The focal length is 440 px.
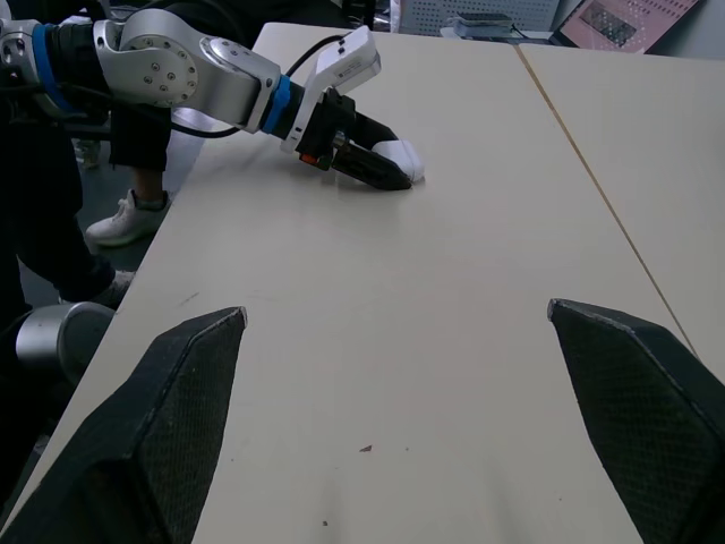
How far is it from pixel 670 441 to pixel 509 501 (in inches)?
7.33

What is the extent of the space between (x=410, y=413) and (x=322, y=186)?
8.67 inches

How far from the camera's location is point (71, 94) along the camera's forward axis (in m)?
0.33

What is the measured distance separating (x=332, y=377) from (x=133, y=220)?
3.906ft

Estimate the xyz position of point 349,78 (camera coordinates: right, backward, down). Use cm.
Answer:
(-1.3, -35.9, -16.0)

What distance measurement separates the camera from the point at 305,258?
1.093 ft

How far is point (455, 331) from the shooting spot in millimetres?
296

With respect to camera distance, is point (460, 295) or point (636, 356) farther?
point (460, 295)

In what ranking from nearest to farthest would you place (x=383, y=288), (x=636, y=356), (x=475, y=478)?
(x=636, y=356) < (x=475, y=478) < (x=383, y=288)

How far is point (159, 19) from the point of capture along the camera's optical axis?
1.035 ft

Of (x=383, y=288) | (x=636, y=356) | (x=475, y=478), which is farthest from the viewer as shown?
(x=383, y=288)

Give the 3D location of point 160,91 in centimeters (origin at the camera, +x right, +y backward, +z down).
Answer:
(-15.7, -33.3, -13.9)

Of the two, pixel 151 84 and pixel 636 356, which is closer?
pixel 636 356

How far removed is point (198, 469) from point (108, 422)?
19 millimetres

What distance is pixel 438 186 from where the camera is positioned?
1.316ft

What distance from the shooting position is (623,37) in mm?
925

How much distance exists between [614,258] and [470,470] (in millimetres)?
224

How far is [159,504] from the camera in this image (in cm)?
6.1

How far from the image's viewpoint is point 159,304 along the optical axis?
0.965 ft

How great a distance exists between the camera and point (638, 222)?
39.2 cm

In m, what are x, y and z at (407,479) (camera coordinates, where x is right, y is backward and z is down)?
(0.022, -0.230, 0.108)

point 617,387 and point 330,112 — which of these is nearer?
point 617,387

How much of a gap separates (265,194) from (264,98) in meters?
0.08
